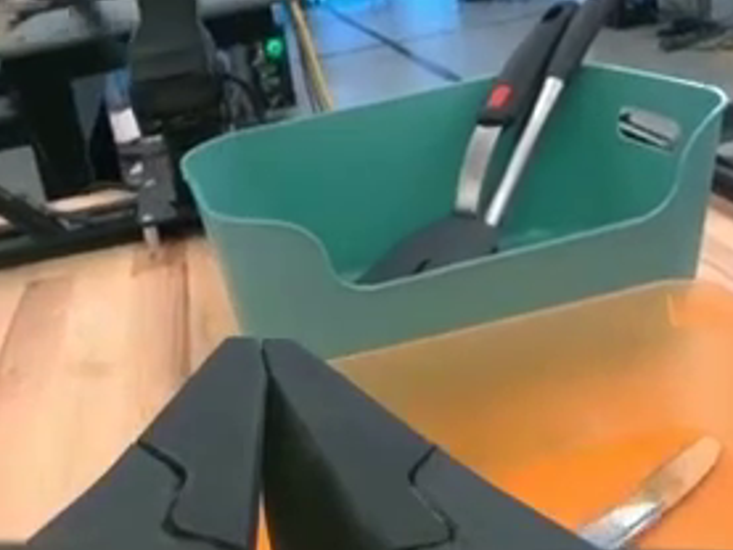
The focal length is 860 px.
Seen from the camera, of the spot at pixel (x=165, y=392) and the spot at pixel (x=639, y=40) the further one is the spot at pixel (x=639, y=40).
In camera coordinates, the spot at pixel (x=525, y=255) has a depth of 0.45 m.
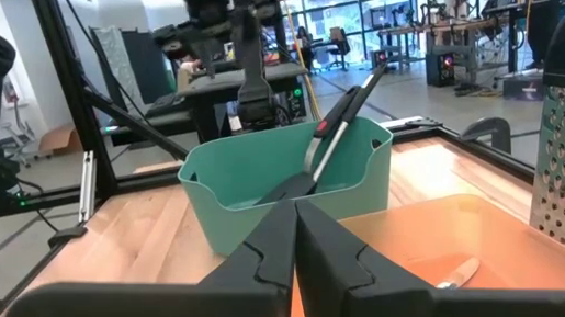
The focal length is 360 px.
Seen from the camera, of the spot at pixel (x=492, y=150) and the spot at pixel (x=374, y=3) the further one is the spot at pixel (x=374, y=3).
In camera coordinates, the spot at pixel (x=439, y=32) has a depth of 4.70 m.
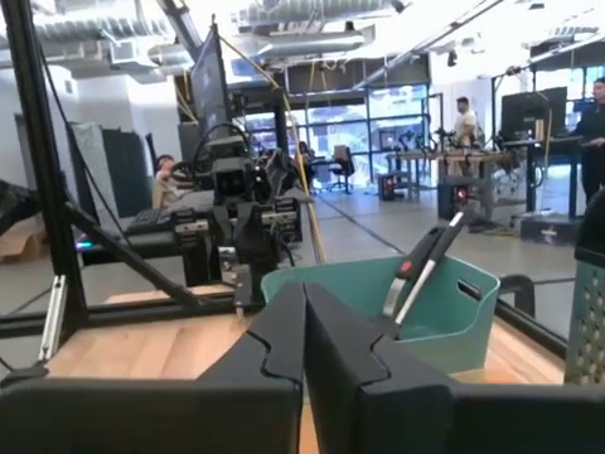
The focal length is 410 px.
Seen from the camera, of the spot at pixel (x=233, y=304) and the spot at pixel (x=323, y=42) the further one is the spot at pixel (x=323, y=42).
In camera coordinates, the spot at pixel (x=204, y=346) has a depth of 0.65 m.
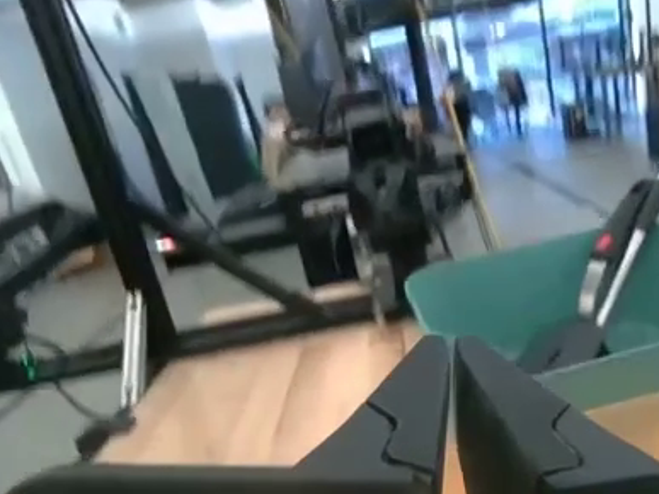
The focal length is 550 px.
Seen from the camera, of the spot at pixel (x=498, y=17) and the spot at pixel (x=60, y=24) the further one is the spot at pixel (x=498, y=17).
In camera coordinates, the spot at pixel (x=535, y=62) has a depth of 4.51 m.
